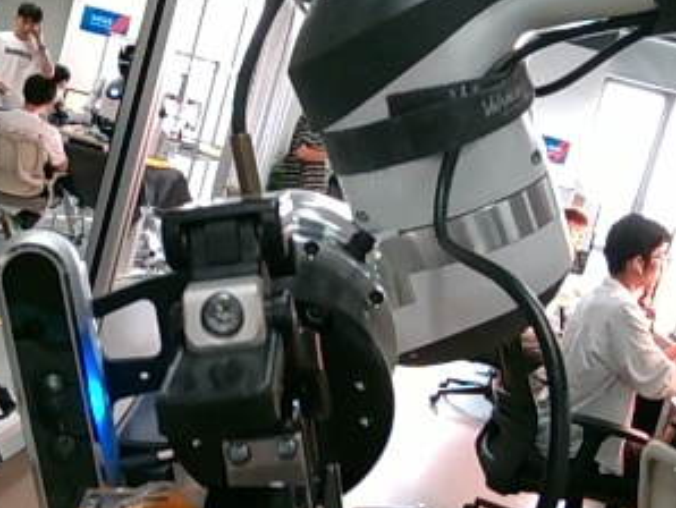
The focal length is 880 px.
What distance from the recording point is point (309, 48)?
15.47 inches

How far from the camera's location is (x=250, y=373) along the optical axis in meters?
0.148

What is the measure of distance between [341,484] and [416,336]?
22.1cm

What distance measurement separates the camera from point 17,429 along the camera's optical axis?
1.173 metres

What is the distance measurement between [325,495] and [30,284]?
0.071 m

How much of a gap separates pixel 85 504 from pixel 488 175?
28.2cm

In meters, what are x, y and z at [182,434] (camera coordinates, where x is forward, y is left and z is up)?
(0.142, 0.025, -0.029)

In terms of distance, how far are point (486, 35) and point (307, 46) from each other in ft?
0.259

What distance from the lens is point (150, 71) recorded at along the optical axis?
1.126 metres

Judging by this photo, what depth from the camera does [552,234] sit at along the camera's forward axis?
408 millimetres

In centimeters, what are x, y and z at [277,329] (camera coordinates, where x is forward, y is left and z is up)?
(16.2, 1.1, -1.4)

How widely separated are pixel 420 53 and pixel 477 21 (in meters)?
0.028

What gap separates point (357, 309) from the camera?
0.635 ft

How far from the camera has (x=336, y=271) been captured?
0.197m

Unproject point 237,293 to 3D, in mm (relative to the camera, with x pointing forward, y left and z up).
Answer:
(157, 18, -7)

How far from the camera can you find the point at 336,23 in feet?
1.272

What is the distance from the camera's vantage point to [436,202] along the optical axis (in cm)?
39.2
